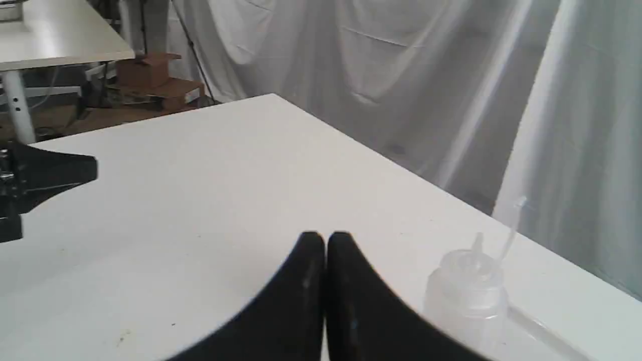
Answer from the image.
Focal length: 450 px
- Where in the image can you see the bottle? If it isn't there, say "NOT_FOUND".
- <466, 295>
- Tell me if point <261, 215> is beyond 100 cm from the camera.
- Nope.
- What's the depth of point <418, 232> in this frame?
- 74.8 cm.
